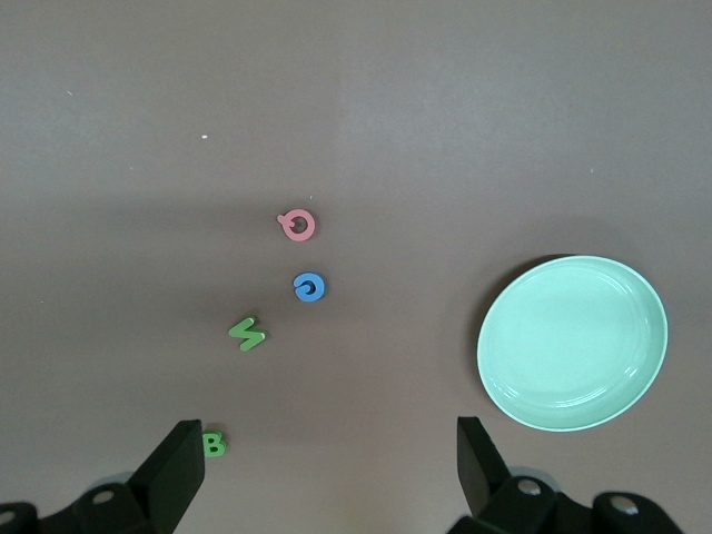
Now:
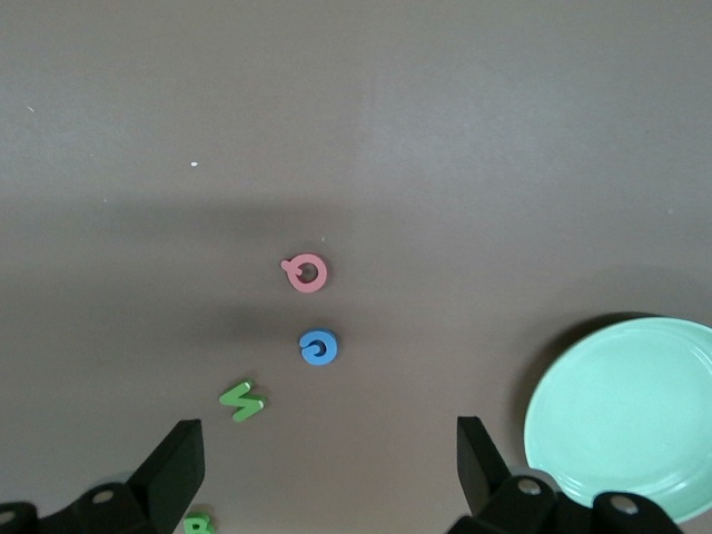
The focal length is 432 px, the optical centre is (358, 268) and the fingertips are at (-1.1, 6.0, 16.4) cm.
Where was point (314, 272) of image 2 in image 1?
[305, 224]
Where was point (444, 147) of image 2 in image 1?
[408, 120]
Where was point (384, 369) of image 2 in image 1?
[364, 305]
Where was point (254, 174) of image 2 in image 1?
[252, 144]
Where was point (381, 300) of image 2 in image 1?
[360, 247]
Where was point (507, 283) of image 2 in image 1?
[462, 231]
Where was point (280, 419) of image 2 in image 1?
[280, 349]
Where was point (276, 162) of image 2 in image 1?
[271, 135]
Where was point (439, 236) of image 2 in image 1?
[406, 193]
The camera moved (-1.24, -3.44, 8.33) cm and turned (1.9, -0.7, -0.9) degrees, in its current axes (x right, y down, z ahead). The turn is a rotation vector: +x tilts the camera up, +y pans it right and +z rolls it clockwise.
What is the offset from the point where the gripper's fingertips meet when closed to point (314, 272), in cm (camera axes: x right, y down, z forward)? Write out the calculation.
Match in image 1: (305, 224)
Lens distortion: small
With the camera's turn undone = (305, 224) rotated by (-1.9, 0.7, 0.9) degrees = (311, 238)
Parallax in y = 238 - 272 = -34 px
Pixels from centre = 238 - 268 = -30 px
Depth = (focal length * move down - pixels from centre * move ahead) / parallax = (432 * (-3.44) - (-30) * 8.33) / (-34) = (-1486.08 - (-249.9)) / (-34) = -1236.18 / (-34) = 36.4 cm
Right of the camera = (x - centre x) * depth / focal length = (314 - 358) * 36.4 / 432 = -3.7 cm
Down from the camera = (y - centre y) * depth / focal length = (272 - 268) * 36.4 / 432 = 0.3 cm
From the fingertips = (right, down, depth) - fingertips = (-3.7, 0.3, 36.4) - (-1.1, 6.0, 16.4) = (-2.6, -5.7, 20.0) cm
Between the fingers? no
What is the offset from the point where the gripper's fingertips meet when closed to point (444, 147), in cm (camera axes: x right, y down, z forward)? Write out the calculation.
Match in image 1: (408, 120)
Lens distortion: small
With the camera's turn undone = (408, 120) rotated by (-1.9, 0.7, 0.9) degrees = (415, 136)
Parallax in x = 415 - 444 = -29 px
Pixels from centre = 415 - 358 = 57 px
Depth = (focal length * move right - pixels from centre * move ahead) / parallax = (432 * (-1.24) - 57 * 8.33) / (-29) = (-535.68 - 474.81) / (-29) = -1010.49 / (-29) = 34.8 cm
Right of the camera = (x - centre x) * depth / focal length = (444 - 358) * 34.8 / 432 = 6.9 cm
Down from the camera = (y - centre y) * depth / focal length = (147 - 268) * 34.8 / 432 = -9.7 cm
From the fingertips = (right, down, depth) - fingertips = (6.9, -9.7, 34.8) - (-1.1, 6.0, 16.4) = (8.0, -15.7, 18.4) cm
Between the fingers? no
